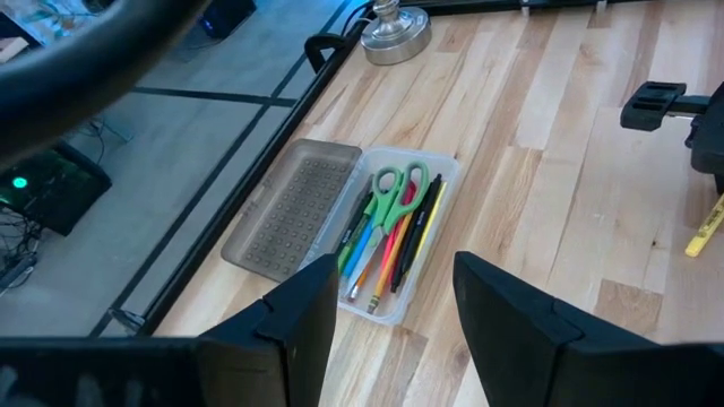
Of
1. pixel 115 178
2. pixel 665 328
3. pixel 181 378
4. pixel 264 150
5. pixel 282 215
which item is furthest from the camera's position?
pixel 115 178

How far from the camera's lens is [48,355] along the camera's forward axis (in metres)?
0.04

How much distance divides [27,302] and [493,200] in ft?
9.12

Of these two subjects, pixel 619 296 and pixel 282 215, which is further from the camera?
pixel 282 215

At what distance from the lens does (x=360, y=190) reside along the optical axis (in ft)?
1.62

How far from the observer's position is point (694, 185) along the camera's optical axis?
1.185 feet

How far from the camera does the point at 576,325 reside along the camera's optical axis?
0.06 metres

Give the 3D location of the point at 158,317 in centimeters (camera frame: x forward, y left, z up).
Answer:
(51.0, 28.9, -15.4)

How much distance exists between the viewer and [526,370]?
0.07 meters

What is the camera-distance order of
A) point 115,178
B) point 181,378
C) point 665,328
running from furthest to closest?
point 115,178 > point 665,328 > point 181,378

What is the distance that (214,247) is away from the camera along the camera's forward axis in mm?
557

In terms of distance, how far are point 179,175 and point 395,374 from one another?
230.4 cm

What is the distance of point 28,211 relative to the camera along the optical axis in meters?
2.21

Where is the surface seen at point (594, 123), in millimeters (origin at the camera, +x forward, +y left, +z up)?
(442, -279, 101)

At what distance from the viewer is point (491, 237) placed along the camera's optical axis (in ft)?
1.34

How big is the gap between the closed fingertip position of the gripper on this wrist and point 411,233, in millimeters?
324

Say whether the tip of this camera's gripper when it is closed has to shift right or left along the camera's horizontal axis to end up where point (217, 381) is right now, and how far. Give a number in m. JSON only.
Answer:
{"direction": "left", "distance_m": 0.026}

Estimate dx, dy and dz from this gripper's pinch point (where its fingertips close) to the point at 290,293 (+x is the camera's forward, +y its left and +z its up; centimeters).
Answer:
(-3.2, 2.6, 0.1)

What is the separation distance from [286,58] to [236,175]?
108.4 cm

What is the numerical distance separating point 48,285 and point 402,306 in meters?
2.64

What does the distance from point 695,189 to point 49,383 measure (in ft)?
1.59

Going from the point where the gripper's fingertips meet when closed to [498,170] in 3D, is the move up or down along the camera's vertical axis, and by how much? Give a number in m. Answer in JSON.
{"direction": "up", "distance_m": 0.065}

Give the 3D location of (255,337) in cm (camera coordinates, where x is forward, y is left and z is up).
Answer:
(6.0, 1.8, -2.1)

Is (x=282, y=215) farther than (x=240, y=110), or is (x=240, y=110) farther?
(x=240, y=110)

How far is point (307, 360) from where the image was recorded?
73mm

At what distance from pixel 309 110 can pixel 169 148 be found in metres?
2.26

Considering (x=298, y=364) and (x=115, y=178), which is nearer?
(x=298, y=364)
